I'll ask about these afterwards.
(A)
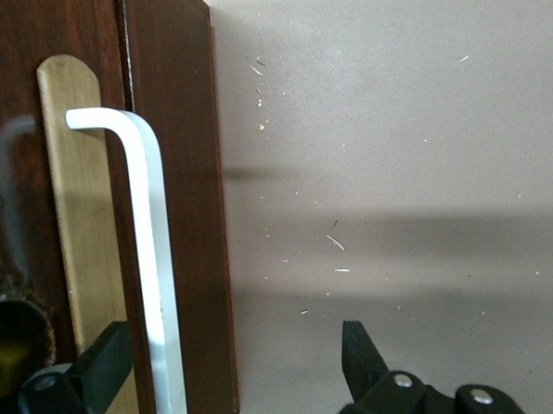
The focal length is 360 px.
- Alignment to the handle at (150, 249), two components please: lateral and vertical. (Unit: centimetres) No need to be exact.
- left: 3 cm, then up: 5 cm
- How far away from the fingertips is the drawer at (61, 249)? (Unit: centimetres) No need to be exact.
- about 8 cm
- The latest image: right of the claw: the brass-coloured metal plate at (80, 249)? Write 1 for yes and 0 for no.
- 0
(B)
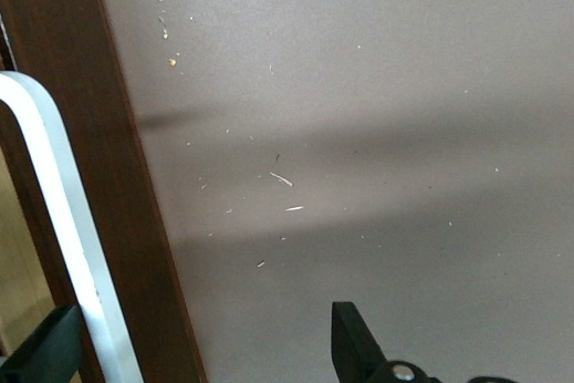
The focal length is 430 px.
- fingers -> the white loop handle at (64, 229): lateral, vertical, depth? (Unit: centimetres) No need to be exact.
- left: 4 cm, then up: 4 cm, then back: 3 cm
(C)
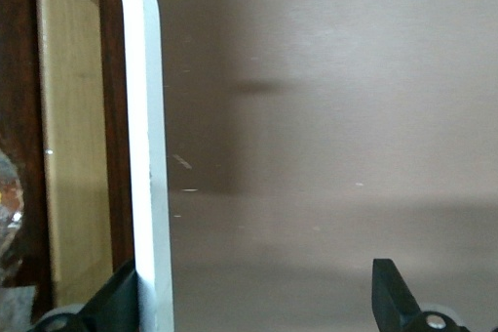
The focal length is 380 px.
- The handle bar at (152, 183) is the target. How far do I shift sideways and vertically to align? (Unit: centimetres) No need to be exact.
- left: 4 cm, then up: 5 cm
